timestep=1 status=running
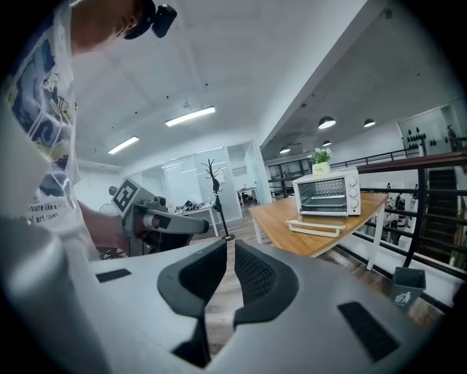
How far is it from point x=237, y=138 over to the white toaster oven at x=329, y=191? 10.8 ft
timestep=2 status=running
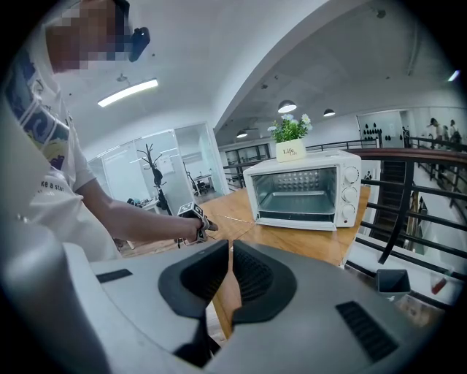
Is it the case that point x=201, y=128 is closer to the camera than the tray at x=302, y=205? No
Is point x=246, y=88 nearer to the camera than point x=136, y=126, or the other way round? Point x=246, y=88
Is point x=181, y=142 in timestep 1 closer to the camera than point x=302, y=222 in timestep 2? No
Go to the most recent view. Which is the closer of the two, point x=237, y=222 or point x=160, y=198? Point x=237, y=222
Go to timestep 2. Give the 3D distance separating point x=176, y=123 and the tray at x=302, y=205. 11.1 ft
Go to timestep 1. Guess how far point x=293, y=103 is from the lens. 4.8 ft
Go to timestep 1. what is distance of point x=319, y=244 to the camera 1.3 ft
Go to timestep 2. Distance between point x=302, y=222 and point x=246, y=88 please 6.6 ft
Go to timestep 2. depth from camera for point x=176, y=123 8.6 ft
